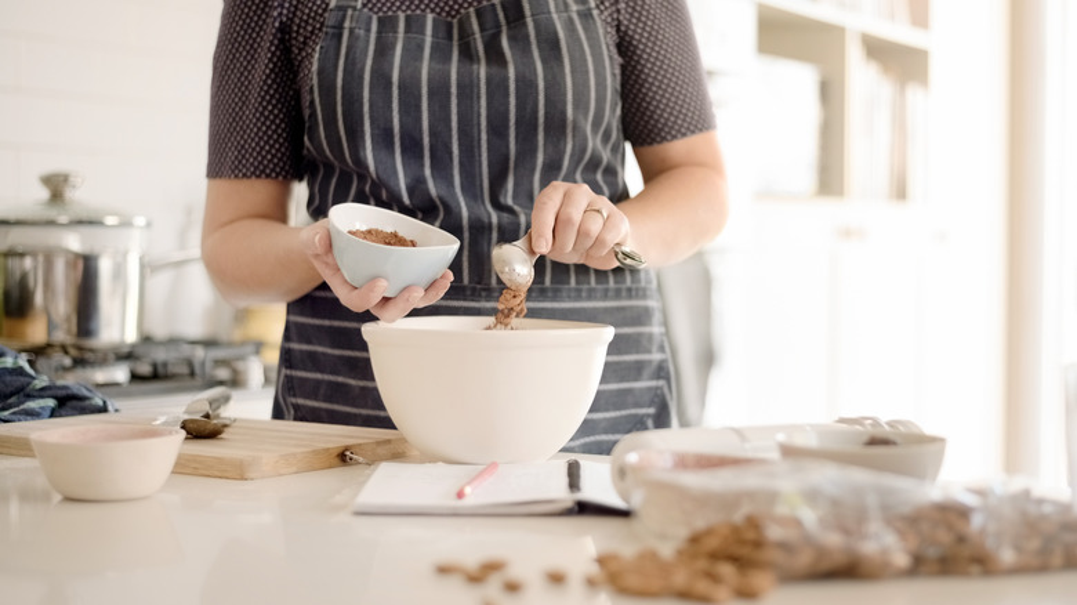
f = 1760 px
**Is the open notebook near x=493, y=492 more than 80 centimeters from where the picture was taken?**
Yes

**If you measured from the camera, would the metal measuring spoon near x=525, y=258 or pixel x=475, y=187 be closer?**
The metal measuring spoon near x=525, y=258.

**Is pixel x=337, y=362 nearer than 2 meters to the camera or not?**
No

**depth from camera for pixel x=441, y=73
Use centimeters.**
That's 246.7 centimeters.

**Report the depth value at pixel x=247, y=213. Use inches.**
I'd estimate 102.0 inches.

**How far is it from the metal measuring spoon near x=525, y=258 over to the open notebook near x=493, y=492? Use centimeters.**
~39.9 centimeters

